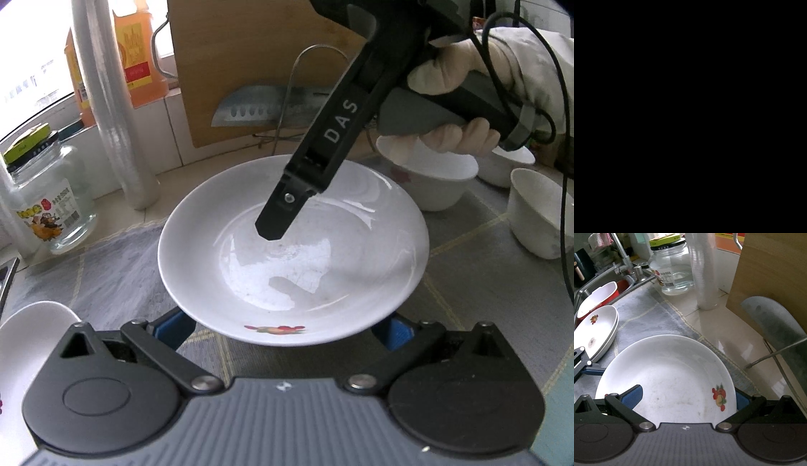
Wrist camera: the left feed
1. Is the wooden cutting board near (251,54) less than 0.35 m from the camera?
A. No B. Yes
B.
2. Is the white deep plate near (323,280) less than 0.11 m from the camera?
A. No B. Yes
A.
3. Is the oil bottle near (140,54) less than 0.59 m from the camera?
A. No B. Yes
B.
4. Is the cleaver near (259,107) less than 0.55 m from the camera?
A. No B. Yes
B.
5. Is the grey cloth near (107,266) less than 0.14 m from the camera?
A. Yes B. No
B.
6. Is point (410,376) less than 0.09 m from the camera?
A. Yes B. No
A.
